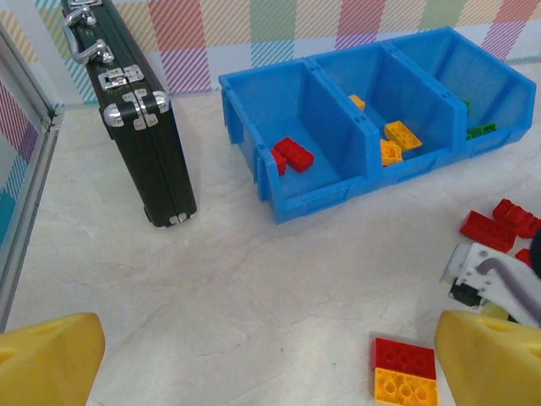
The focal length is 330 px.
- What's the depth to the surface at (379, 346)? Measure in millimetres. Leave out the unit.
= 370
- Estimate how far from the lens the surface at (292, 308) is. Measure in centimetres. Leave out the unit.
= 41.5
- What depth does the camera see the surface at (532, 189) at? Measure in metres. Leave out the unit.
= 0.532
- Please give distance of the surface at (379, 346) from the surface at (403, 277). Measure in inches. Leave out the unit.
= 4.3
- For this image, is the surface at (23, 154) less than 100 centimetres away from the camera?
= yes
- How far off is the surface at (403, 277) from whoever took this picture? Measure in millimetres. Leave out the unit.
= 440
